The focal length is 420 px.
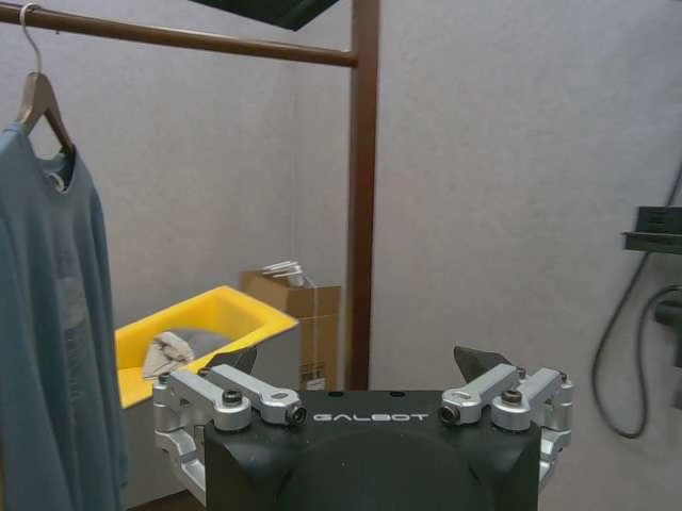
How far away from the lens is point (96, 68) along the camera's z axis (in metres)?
1.516

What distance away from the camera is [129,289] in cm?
163.3

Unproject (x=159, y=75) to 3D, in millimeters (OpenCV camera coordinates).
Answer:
(-689, -716, 1614)

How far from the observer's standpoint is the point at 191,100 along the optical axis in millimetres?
1680

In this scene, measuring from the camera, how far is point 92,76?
1.513 metres

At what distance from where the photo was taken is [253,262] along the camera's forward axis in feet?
6.247

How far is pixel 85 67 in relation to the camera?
1497 mm

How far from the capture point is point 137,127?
5.276 feet

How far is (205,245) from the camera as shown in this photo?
5.876 ft

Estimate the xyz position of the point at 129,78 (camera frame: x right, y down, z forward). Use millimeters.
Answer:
(-783, -685, 1570)

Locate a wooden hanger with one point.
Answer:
(39, 101)
